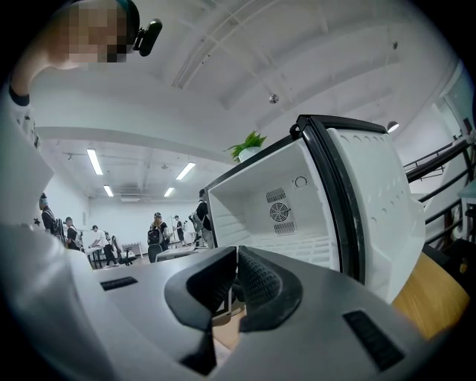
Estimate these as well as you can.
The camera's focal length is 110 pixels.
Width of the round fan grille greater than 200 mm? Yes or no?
No.
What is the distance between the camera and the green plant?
414 mm.
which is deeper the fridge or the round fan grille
The round fan grille.
